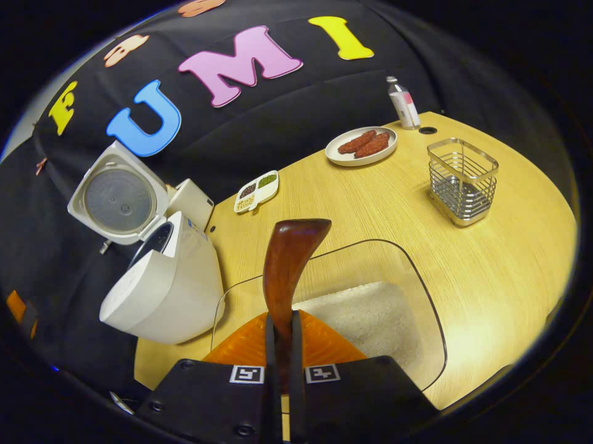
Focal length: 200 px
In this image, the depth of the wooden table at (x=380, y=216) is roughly 30.3 cm.
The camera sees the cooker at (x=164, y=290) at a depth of 19.9 cm.
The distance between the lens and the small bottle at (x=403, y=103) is 37.3 cm.
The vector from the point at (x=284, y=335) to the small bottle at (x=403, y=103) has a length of 58.8 cm.
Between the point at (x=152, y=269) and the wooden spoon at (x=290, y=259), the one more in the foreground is the wooden spoon at (x=290, y=259).
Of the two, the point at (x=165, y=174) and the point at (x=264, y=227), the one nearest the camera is the point at (x=264, y=227).
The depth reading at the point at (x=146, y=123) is 48.7 cm.
